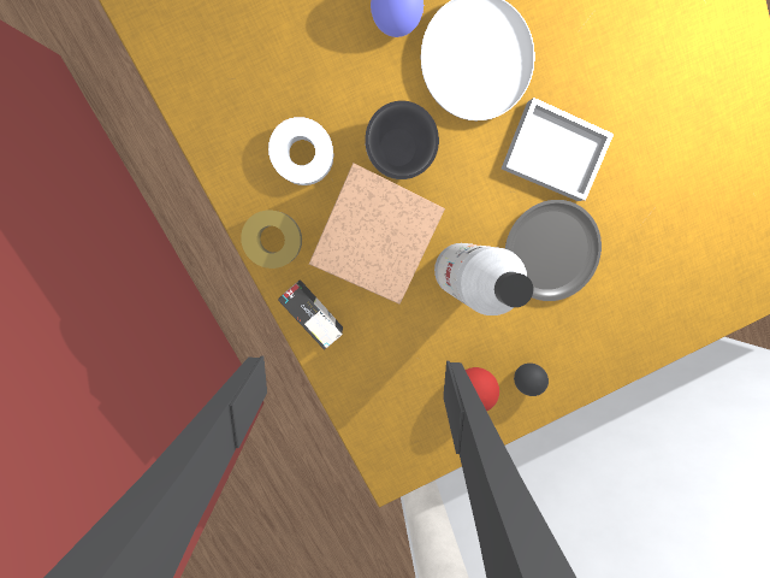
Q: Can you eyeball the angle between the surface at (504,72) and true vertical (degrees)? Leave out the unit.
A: 90
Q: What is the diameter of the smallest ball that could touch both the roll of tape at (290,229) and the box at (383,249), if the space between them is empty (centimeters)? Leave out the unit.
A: 1.9
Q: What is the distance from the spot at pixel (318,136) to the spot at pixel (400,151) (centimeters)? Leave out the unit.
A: 9.8
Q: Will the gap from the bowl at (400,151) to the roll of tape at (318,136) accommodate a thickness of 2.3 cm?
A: Yes
